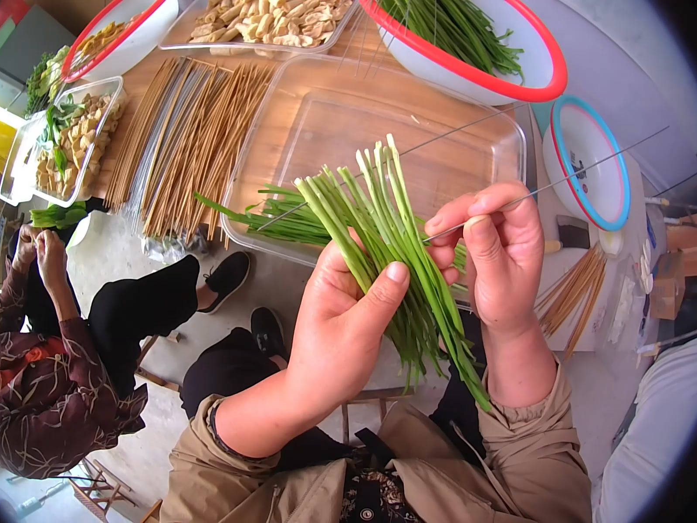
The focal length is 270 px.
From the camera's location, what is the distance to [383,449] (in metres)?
0.306

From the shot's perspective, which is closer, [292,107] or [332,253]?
[332,253]

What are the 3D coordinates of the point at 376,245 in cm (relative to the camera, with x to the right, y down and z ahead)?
(1.8, -1.0, 16.8)

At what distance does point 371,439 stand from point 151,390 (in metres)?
0.953

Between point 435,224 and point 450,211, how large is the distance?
13mm

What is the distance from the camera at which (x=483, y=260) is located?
0.513ft

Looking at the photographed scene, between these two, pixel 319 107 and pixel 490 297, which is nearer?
pixel 490 297

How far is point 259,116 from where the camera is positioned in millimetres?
283

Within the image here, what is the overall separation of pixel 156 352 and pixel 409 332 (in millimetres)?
967

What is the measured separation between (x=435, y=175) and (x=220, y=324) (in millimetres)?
762

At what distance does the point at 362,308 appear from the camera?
165 mm

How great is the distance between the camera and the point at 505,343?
0.200 meters

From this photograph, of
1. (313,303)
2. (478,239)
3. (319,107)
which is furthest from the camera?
(319,107)

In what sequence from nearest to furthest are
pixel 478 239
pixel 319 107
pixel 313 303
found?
pixel 478 239 → pixel 313 303 → pixel 319 107

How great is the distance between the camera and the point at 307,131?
0.340m

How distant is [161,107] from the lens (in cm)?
33.0

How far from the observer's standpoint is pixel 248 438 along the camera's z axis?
7.56 inches

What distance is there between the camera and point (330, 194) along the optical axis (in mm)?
150

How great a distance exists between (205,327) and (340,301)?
792 mm

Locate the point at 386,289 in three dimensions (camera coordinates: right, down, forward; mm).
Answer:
(24, 18, 168)

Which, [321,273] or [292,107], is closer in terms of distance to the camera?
[321,273]

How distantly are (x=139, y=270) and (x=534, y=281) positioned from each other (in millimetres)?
1113

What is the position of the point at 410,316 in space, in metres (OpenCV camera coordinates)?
(0.048, 0.042, 0.200)
